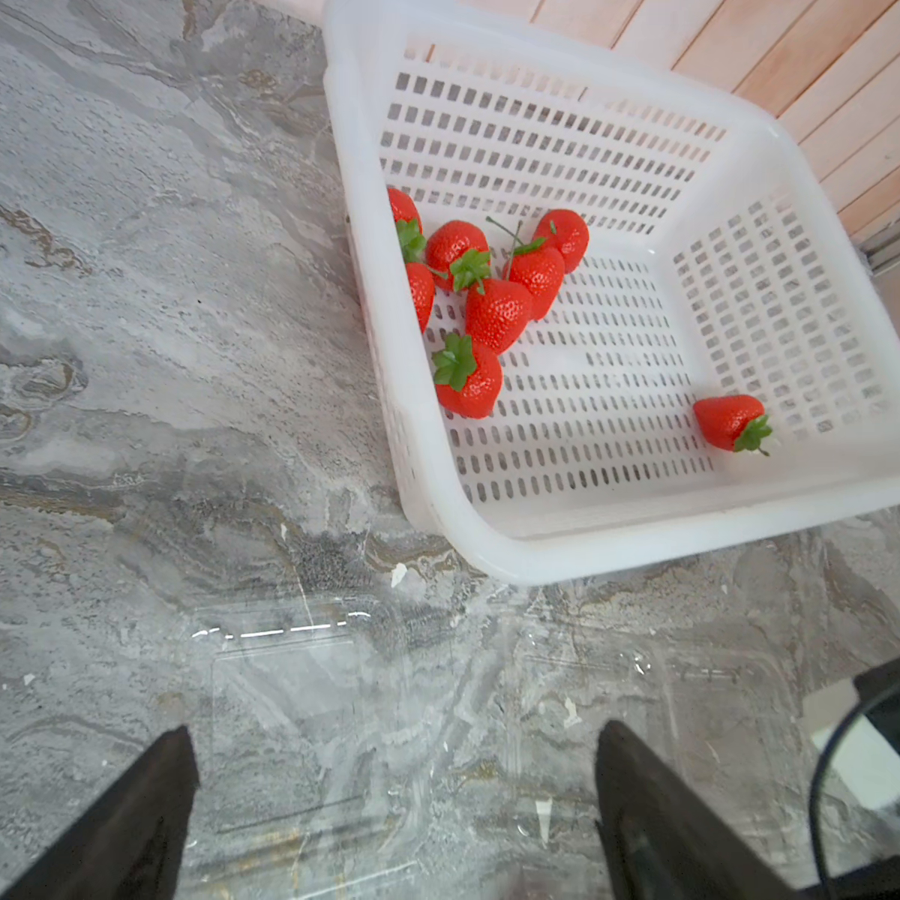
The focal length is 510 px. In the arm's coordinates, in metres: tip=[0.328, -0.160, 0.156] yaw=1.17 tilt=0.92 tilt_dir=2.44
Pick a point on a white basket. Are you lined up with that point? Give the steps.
White basket: pixel (718, 295)
Spot straight below the gripper: (274, 711)
Gap right in the picture ≈ 0.295 m
Gap up in the picture ≈ 0.259 m
Picture right, in the arm's axes = (cos(yaw), sin(yaw)) = (cos(1.17), sin(1.17)) = (0.390, 0.921)
Picture up, in the arm's axes = (-sin(yaw), cos(yaw)) = (-0.921, 0.390)
Move = gap right × picture right + gap up × picture up = 0.295 × (0.390, 0.921) + 0.259 × (-0.921, 0.390) = (-0.123, 0.373) m
New position = tip + move = (0.328, -0.160) + (-0.123, 0.373) = (0.205, 0.213) m
Length of the move = √((-0.123)² + 0.373²) = 0.393 m
Lined up (within 0.02 m)? 0.393 ≥ 0.02, so no
